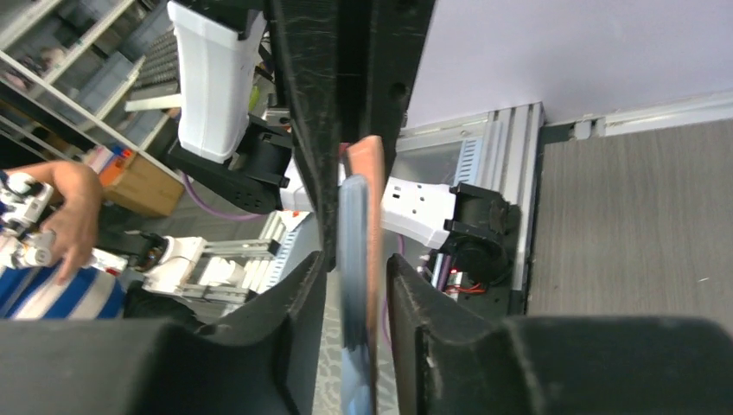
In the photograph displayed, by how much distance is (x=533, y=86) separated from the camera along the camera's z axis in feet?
2.029

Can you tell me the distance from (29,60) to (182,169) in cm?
366.1

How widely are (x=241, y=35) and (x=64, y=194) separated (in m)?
0.799

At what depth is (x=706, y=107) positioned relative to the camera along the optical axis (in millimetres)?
503

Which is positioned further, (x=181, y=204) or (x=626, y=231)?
(x=181, y=204)

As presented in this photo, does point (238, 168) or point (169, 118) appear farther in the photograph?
point (169, 118)

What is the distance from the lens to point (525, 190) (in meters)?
0.558

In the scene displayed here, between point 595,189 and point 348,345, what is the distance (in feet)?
1.646

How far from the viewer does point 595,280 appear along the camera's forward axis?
440 millimetres

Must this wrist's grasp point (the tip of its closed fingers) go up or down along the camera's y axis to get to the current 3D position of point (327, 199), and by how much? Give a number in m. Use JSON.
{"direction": "up", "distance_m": 0.023}

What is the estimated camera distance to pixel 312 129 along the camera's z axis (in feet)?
0.491

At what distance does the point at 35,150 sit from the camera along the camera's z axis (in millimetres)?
3043

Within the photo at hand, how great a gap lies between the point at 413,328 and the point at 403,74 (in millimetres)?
107

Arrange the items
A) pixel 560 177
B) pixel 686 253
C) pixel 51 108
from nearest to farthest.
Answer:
1. pixel 686 253
2. pixel 560 177
3. pixel 51 108

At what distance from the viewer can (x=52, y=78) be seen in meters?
2.828

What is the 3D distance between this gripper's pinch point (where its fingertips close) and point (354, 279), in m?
0.034

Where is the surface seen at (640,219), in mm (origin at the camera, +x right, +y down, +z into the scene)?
(339, 8, 449)

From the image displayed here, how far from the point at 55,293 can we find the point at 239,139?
29.26 inches

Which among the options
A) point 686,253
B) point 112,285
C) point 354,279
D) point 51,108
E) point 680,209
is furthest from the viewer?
point 51,108

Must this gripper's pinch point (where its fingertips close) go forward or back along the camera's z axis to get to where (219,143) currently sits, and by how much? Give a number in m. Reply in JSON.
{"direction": "forward", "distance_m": 0.224}

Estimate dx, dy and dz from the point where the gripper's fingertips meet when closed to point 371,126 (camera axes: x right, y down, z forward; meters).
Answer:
(0.007, -0.053, 0.005)

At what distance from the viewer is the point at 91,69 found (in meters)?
3.119

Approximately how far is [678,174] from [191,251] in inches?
36.71

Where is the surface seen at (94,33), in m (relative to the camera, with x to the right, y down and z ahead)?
(-2.205, -1.476, 3.048)

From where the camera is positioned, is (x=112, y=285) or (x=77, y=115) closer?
(x=112, y=285)

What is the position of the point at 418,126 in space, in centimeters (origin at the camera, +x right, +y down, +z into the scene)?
(11.8, -17.7, 77.3)

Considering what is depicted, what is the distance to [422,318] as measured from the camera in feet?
0.259
